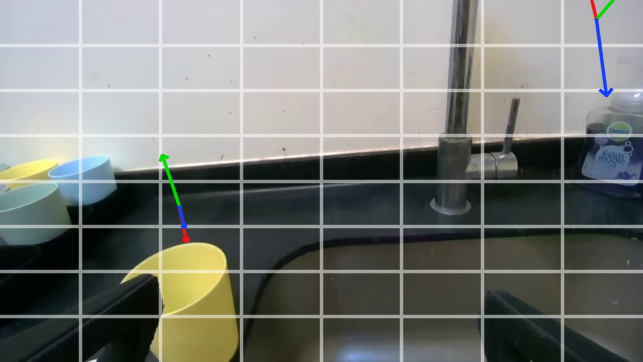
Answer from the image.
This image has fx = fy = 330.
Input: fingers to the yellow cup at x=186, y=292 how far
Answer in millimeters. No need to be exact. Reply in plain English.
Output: approx 220 millimeters
